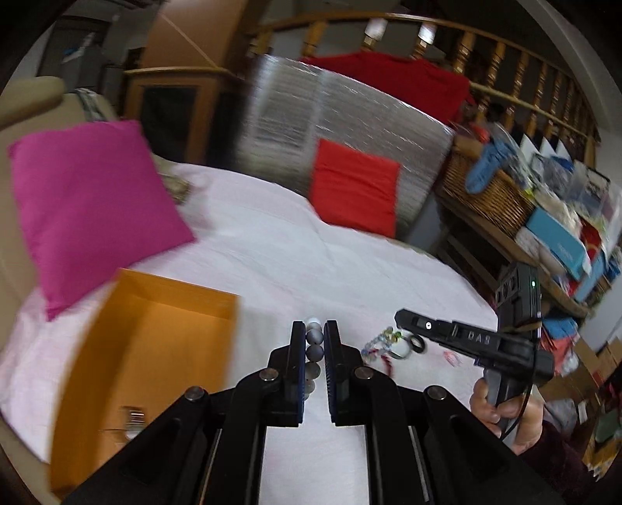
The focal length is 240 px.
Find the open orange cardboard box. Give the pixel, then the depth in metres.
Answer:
(156,350), 0.268 metres

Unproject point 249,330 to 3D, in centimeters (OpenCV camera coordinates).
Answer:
(-9.5, 10.1, 36.0)

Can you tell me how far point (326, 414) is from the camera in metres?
0.280

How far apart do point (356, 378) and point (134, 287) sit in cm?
37.6

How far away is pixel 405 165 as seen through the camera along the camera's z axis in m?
1.050

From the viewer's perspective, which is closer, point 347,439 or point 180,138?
point 347,439

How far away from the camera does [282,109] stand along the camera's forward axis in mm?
886

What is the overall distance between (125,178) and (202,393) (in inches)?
18.98

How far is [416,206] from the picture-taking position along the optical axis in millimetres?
1175

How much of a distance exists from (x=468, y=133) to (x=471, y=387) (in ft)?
3.239

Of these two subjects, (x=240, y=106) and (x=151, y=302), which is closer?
(x=151, y=302)

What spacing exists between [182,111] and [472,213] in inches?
49.50

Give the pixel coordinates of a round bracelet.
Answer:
(314, 350)

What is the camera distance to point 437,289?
0.671 m

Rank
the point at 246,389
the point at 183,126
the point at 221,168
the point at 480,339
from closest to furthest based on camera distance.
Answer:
the point at 246,389 → the point at 480,339 → the point at 183,126 → the point at 221,168

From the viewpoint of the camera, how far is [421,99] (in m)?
0.830

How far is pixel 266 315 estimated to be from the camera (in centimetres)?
39.8

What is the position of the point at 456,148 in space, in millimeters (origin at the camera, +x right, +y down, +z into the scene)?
(675, -544, 854)

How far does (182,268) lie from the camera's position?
0.427m
